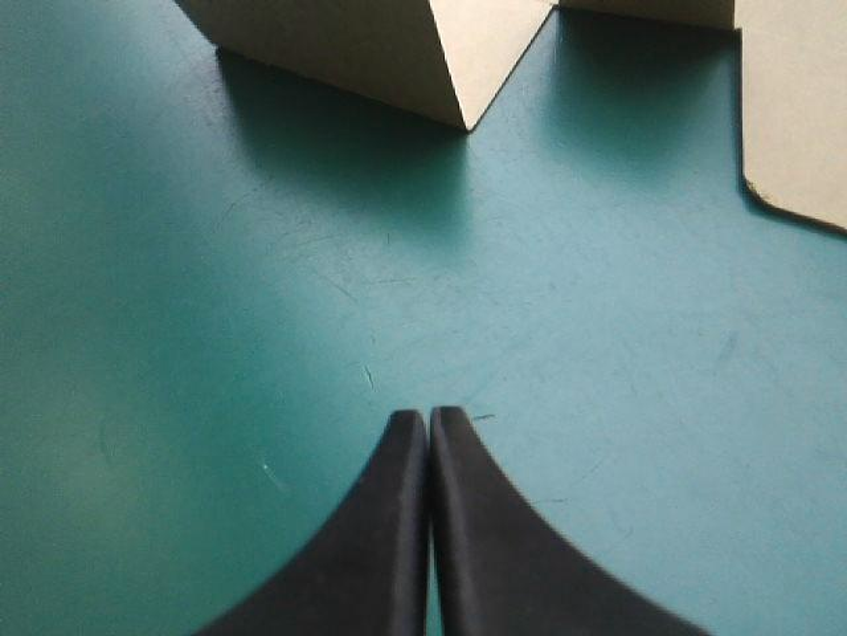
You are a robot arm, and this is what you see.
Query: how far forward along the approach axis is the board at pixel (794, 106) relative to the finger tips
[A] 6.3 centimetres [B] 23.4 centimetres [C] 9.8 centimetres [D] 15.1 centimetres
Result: B
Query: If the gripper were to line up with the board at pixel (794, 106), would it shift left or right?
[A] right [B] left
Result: A
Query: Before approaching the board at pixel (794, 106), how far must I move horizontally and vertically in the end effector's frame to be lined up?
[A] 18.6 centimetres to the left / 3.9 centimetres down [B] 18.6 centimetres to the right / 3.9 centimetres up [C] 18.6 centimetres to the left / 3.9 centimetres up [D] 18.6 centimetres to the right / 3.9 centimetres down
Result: B
